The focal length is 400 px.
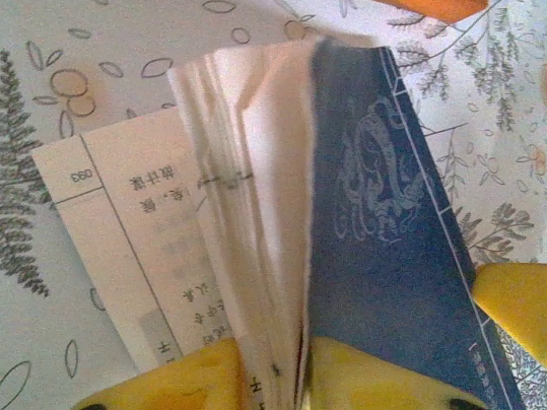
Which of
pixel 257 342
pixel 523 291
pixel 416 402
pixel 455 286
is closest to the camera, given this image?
pixel 416 402

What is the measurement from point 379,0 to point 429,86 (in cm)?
4.2

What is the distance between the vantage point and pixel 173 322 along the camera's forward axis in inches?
4.29

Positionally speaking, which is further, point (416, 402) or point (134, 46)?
point (134, 46)

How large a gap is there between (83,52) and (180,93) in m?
0.028

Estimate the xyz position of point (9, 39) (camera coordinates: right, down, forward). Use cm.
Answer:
(-6.7, -4.2, 9.9)

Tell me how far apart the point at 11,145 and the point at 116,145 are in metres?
0.025

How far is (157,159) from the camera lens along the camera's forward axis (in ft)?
0.371

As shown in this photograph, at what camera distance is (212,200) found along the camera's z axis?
0.108 m

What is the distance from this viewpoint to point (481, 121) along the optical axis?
0.189 metres

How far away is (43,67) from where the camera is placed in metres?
0.102

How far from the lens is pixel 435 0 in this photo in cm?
16.7

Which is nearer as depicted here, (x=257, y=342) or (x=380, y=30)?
(x=257, y=342)

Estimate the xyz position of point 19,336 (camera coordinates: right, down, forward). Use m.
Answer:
(-0.060, 0.031, 0.092)

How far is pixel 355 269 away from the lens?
0.418ft

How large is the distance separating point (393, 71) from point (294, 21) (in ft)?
0.153

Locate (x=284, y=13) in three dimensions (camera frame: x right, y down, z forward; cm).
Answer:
(0.4, -6.8, 14.2)

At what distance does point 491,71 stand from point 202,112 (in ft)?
0.525

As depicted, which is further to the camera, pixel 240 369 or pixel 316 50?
pixel 316 50

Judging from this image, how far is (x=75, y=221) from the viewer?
101mm

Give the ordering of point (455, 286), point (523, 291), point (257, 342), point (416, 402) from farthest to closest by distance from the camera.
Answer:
point (455, 286) > point (523, 291) > point (257, 342) > point (416, 402)

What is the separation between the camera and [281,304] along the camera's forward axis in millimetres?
104

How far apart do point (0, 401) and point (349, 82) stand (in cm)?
14.0
